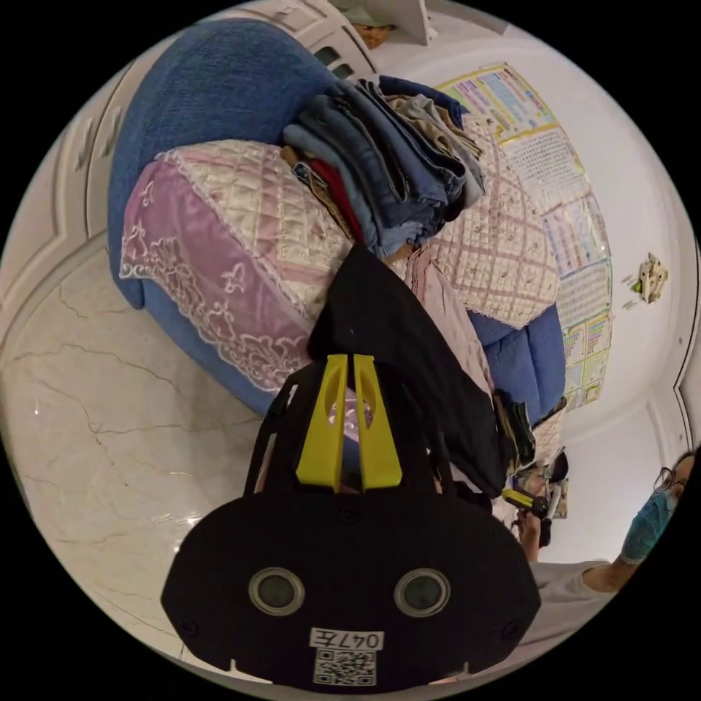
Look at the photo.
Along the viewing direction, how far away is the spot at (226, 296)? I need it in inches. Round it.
13 in
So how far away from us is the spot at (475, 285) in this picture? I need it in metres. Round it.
0.96 m
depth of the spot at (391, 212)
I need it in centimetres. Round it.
43 cm
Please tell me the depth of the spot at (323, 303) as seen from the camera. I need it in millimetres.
388 mm
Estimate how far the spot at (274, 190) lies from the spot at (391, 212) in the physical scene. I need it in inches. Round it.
11 in
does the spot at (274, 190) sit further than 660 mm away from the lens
No
